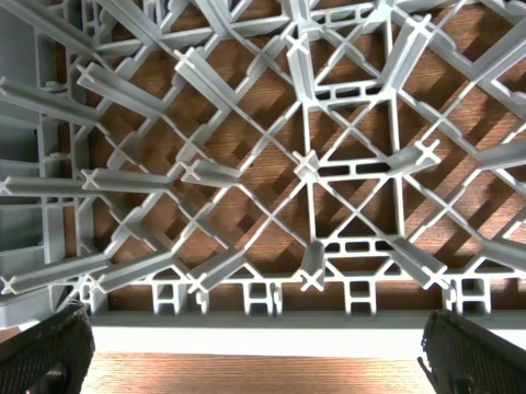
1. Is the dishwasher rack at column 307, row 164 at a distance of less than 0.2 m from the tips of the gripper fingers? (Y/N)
Y
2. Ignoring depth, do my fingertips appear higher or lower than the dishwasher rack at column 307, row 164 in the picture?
lower
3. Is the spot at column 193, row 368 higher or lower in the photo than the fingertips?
lower
